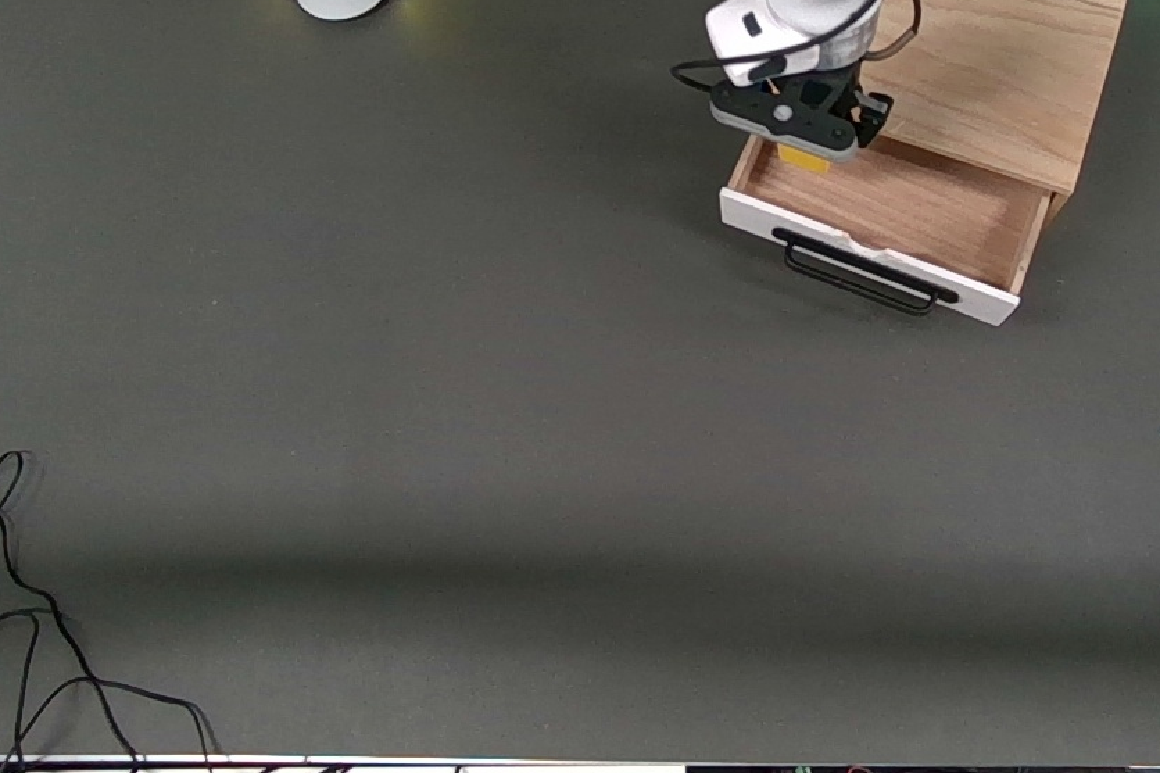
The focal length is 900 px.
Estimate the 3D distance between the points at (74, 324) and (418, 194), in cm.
44.9
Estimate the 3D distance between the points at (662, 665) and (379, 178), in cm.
69.2
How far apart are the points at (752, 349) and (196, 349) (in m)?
0.680
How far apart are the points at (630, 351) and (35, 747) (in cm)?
75.1
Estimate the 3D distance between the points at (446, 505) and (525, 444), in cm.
11.0
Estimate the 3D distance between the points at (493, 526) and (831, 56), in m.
0.655
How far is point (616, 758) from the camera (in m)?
0.931
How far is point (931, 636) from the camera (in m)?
0.961
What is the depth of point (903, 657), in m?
0.955
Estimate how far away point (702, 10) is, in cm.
123.7
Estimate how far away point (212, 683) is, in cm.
97.1
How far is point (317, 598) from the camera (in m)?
0.994
